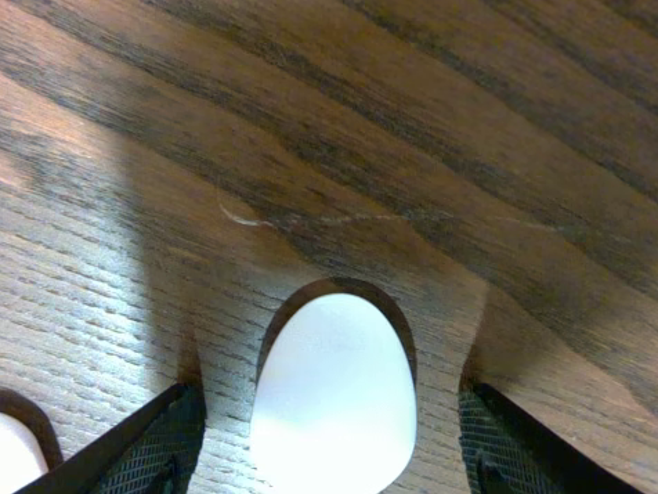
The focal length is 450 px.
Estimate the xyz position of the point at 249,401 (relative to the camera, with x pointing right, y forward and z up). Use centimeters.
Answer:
(-1.7, 9.7, -3.4)

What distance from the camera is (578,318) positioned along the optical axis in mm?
90

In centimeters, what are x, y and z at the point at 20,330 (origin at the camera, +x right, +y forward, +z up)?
(-6.2, 8.8, -1.7)

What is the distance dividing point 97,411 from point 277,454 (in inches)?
1.59

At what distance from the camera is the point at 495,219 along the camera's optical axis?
0.08 meters

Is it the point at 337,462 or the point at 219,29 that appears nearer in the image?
the point at 219,29

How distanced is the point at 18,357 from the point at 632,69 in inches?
4.91

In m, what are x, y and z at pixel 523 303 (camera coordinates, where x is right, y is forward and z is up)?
(0.038, 0.088, -0.011)

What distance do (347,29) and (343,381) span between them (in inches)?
2.48

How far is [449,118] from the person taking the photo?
74mm

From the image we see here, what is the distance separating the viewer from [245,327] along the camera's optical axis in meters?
0.09

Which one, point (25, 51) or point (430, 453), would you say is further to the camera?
point (430, 453)

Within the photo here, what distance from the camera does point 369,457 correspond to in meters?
0.10

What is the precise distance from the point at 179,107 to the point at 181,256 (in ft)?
0.09

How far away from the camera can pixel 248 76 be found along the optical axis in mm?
71

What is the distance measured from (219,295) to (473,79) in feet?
0.19

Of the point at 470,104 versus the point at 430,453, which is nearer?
the point at 470,104

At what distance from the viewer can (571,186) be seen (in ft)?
0.26

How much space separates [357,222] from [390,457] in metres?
0.05

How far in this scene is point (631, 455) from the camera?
10.6 centimetres

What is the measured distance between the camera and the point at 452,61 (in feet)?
0.23
